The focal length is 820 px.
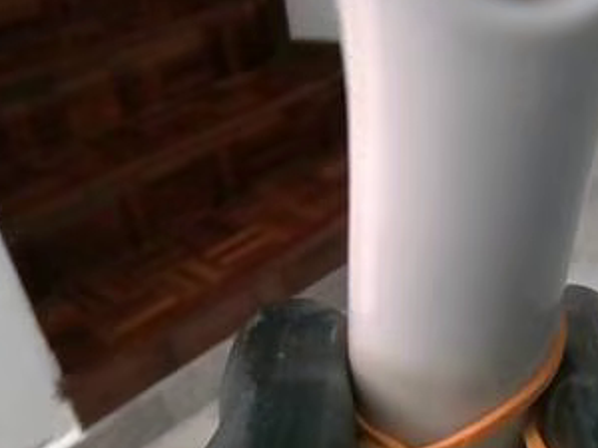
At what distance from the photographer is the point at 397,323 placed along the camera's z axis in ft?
0.236

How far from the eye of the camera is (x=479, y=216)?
6.5 centimetres

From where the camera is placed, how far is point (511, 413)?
74 millimetres

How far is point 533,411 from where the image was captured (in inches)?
3.01

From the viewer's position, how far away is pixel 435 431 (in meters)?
0.071

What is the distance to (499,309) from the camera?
0.070 meters

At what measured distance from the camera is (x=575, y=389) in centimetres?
7.5

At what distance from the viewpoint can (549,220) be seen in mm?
68
